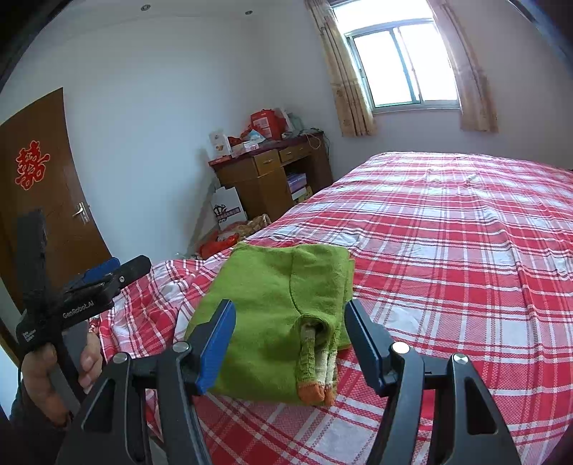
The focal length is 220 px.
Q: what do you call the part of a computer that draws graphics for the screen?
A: the gpu, or graphics card
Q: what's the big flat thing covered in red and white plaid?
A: a bed
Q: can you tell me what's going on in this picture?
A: a hand-held black gripper with blue fingertips is held over a bed in a bedroom, with a folded piece of clothing lying on the sheet.
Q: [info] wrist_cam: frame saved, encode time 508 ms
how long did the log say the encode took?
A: the encode took 508 ms.
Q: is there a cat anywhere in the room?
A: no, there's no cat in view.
Q: The orange cuff seen at (317,392) or the garment seen at (272,308), which one's closer?
A: the orange cuff
